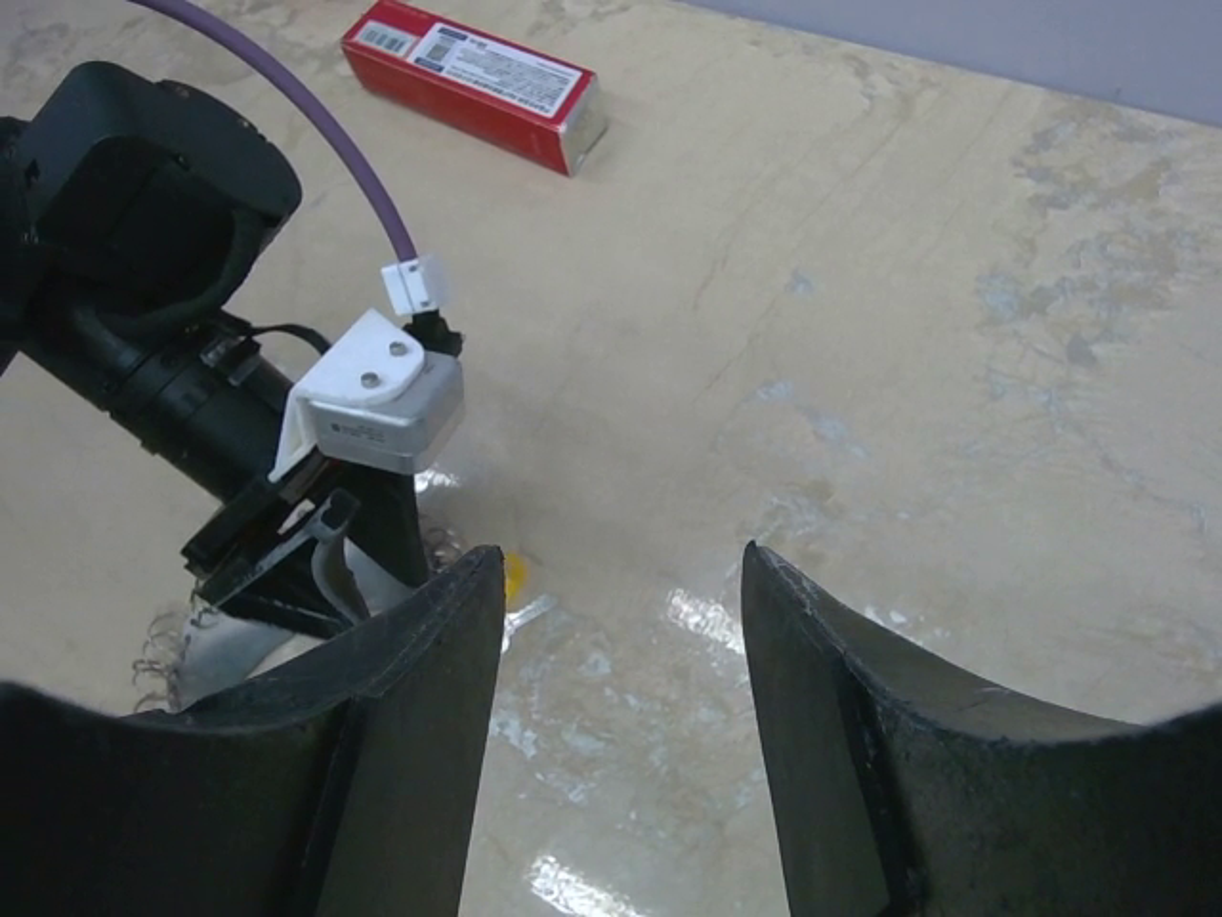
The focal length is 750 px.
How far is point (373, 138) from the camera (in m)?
0.529
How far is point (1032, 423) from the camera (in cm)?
39.4
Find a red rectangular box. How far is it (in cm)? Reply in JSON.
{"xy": [499, 90], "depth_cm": 46.8}
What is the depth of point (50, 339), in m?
0.263
